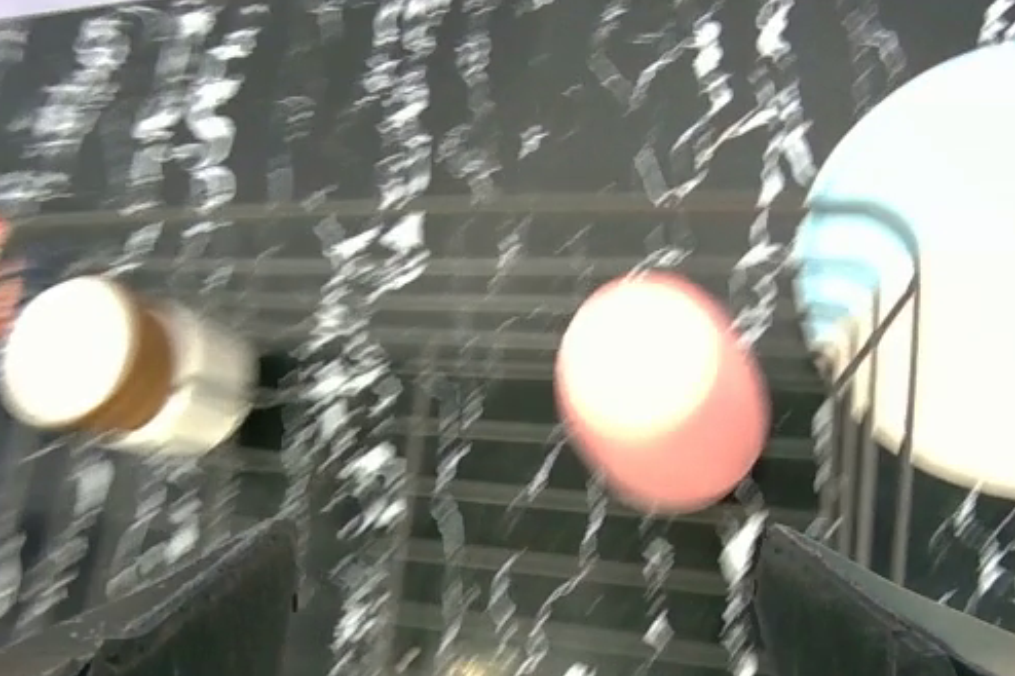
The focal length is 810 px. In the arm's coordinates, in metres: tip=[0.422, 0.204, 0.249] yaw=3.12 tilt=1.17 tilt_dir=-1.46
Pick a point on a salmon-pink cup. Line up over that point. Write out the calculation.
Salmon-pink cup: pixel (664, 405)
Spot straight below the gripper: (675, 618)
Offset right in the picture: about 0.016 m
Offset up in the picture: about 0.057 m
Picture right, in the arm's axes = (cos(yaw), sin(yaw)) = (cos(3.12), sin(3.12)) = (-1.000, 0.022)
Picture up, in the arm's axes = (-sin(yaw), cos(yaw)) = (-0.022, -1.000)
Move = offset right * picture right + offset up * picture up = 0.016 * (-1.000, 0.022) + 0.057 * (-0.022, -1.000) = (-0.017, -0.057) m
Target = tip + move = (0.422, 0.204) + (-0.017, -0.057) = (0.405, 0.147) m
Length of the move = sqrt((-0.017)^2 + (-0.057)^2) = 0.059 m
Lined up before the move (within 0.02 m)? 0.059 >= 0.02, so no
